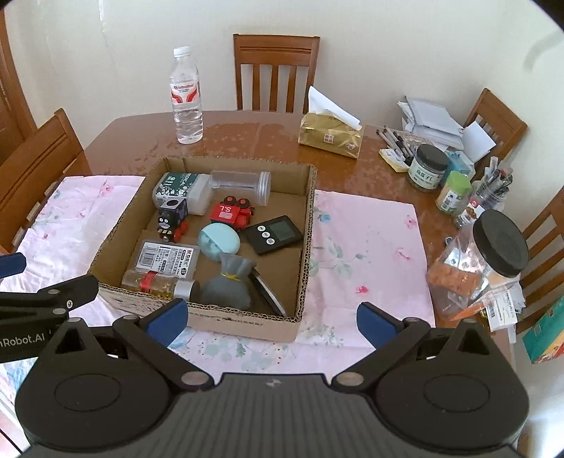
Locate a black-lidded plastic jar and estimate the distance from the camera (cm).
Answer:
(494, 257), 21.2 cm

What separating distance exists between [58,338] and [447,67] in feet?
5.007

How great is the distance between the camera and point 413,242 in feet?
1.263

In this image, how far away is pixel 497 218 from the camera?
237 millimetres

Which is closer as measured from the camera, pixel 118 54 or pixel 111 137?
pixel 111 137

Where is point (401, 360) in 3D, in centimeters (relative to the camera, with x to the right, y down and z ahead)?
(3.7, 3.4, 6.4)

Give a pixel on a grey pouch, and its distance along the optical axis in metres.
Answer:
(227,287), 0.279 metres

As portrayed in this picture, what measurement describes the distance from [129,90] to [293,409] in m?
1.614

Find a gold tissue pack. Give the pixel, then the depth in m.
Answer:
(331, 136), 0.492 m

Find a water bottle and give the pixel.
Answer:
(186, 97)

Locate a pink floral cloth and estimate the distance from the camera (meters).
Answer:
(367, 254), 0.370 meters

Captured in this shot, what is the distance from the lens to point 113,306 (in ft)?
0.965

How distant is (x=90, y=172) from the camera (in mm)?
487

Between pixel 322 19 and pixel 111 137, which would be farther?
pixel 322 19

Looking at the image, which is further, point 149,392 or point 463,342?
point 463,342

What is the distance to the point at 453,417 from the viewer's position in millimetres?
35

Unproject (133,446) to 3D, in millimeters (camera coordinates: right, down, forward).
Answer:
(-25, 37, 31)

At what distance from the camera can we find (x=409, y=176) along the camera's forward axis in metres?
0.475

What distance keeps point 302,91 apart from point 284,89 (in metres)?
0.083

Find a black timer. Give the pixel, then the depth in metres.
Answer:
[275, 233], 0.354 metres

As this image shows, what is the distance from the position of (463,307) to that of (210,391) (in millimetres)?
344

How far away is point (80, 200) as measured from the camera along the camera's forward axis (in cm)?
42.3

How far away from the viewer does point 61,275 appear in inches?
12.70
